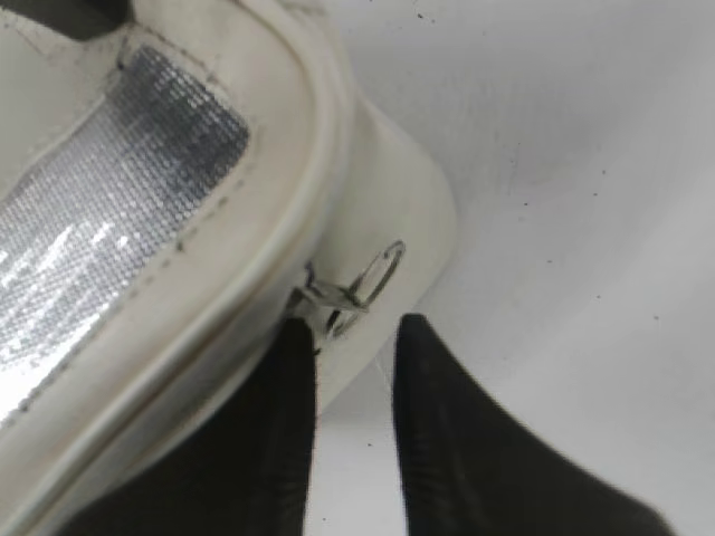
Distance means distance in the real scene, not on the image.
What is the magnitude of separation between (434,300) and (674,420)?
88mm

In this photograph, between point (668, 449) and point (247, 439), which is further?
point (668, 449)

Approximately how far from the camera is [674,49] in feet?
0.639

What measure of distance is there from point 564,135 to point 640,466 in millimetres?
117

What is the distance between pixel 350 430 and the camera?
216 millimetres

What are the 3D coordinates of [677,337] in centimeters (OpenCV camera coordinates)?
(10.6, 3.0, 18.4)

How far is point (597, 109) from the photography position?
201 millimetres

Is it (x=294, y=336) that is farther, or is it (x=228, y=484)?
(x=294, y=336)

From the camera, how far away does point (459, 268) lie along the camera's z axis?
8.25 inches

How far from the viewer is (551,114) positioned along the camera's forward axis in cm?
20.5

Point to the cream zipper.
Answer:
(334,296)

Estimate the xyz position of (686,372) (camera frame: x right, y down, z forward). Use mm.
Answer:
(108, 41, 183)

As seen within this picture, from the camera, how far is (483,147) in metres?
0.212

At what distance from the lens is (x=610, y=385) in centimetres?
18.9

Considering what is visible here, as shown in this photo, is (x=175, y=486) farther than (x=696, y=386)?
No

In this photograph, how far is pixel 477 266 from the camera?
0.681 feet

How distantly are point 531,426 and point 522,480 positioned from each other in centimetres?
14.2

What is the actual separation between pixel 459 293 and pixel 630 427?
0.236 ft
